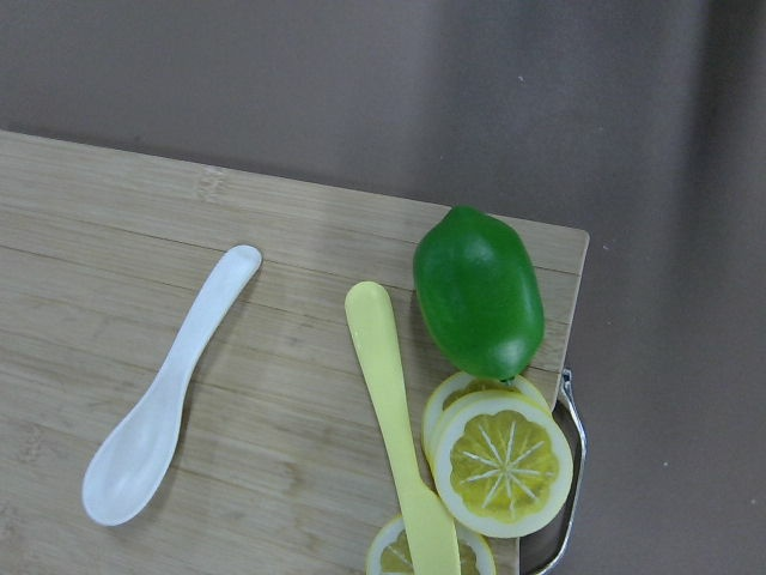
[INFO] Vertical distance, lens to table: 27.4 cm
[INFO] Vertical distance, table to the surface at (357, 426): 1.6 cm
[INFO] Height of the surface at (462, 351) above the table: 5.5 cm
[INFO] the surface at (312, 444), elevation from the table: 1.5 cm
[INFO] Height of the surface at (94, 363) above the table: 1.6 cm
